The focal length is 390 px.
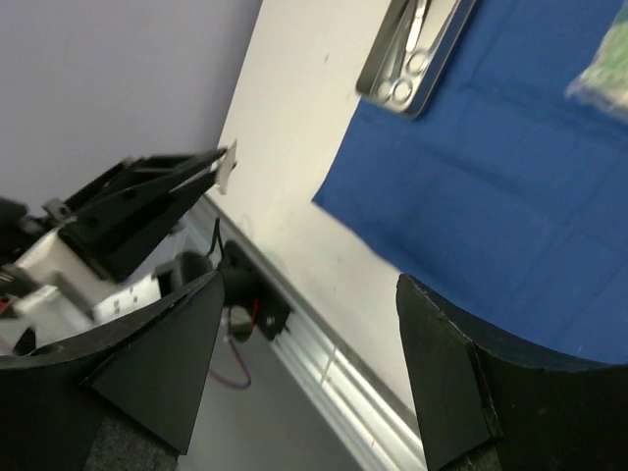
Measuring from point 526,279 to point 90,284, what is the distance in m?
0.356

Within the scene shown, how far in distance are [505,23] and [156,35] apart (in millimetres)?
542

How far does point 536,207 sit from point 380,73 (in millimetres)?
245

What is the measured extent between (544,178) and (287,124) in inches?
15.04

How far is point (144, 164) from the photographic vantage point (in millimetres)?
326

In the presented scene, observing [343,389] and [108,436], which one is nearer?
[108,436]

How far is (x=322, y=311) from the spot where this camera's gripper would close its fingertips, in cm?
38.1

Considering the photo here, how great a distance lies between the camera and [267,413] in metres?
0.595

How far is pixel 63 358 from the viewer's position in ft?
0.218

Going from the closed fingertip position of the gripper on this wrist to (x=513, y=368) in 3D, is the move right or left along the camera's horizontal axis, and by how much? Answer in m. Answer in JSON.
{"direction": "right", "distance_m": 0.035}

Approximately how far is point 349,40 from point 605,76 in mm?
317

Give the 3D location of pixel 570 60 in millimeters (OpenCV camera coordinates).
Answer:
(209, -145, 320)

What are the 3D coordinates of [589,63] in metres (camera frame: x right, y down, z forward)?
(0.217, -0.138, 0.309)

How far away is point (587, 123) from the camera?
30.8 cm

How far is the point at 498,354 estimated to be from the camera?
0.071 meters

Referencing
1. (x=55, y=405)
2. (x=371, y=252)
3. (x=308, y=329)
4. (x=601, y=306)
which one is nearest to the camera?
(x=55, y=405)

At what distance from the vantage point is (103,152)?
26.69 inches

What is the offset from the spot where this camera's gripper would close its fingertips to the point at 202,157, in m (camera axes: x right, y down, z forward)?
(-0.091, -0.080, 0.162)

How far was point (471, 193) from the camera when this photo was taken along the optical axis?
37.6cm

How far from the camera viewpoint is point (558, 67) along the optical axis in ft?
1.068

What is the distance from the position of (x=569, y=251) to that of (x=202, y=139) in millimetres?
672

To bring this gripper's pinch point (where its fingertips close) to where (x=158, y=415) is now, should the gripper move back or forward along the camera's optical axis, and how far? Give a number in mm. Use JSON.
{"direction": "back", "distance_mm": 58}

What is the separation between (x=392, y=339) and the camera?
0.436 m

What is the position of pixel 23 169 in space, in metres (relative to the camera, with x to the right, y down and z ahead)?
(-0.486, -0.105, 0.619)

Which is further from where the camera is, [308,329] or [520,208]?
[308,329]

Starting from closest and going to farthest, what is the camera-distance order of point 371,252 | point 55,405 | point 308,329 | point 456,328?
point 55,405 < point 456,328 < point 371,252 < point 308,329
